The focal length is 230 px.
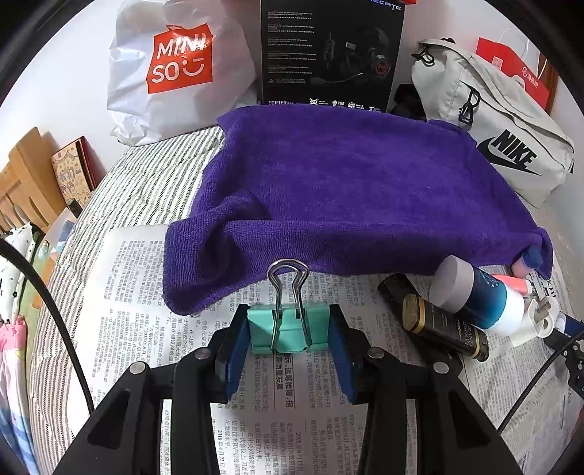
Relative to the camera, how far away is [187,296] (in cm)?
11.1

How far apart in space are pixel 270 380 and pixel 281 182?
0.15m

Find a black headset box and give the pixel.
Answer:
[328,50]

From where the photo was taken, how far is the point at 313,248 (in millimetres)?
124

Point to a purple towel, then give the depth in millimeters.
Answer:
[347,190], 182 millimeters

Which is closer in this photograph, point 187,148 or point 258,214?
point 258,214

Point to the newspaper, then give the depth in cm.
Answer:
(145, 292), 12.8 cm

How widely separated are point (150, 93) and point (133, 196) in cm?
14.1

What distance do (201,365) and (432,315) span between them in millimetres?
113

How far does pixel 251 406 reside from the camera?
0.10 meters

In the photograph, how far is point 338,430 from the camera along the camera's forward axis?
0.09 m

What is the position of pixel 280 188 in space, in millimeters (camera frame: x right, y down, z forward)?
(-7, -54, 182)

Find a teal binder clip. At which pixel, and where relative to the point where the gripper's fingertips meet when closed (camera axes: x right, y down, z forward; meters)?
(288, 329), offset (0.000, 0.003, -0.021)

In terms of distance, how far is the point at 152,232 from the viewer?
157mm

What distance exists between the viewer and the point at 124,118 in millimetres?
220

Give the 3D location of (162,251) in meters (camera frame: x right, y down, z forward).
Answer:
(-0.093, -0.002, 0.147)

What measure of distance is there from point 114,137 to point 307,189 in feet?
1.76

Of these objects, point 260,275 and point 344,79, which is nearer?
point 260,275

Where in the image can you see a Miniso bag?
(179, 61)

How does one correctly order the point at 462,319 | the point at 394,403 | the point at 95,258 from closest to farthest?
the point at 394,403
the point at 462,319
the point at 95,258

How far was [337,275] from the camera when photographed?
14.1cm

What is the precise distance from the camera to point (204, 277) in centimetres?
11.1
